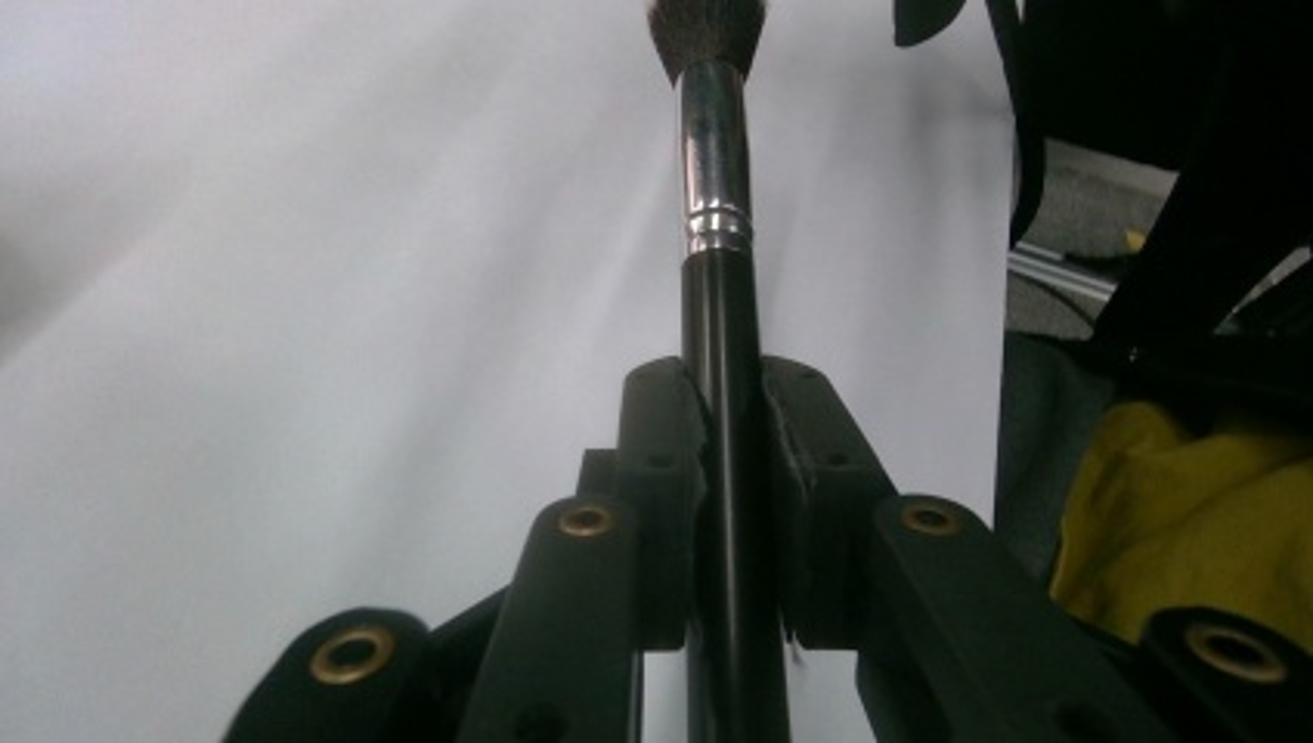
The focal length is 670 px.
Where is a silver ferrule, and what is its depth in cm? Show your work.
Pixel: (713, 125)
Endpoints: (684, 158), (749, 154)
Span in pixels = √((749 − 684)² + (158 − 154)²) = 65 px
Physical span ≈ 1.0 cm
Distance from the camera = focal length × physical span / span in pixels = 670 × 1.0 / 65 = 10.3 cm
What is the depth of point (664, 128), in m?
0.276
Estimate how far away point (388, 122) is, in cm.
25.4
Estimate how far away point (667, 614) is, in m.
0.069
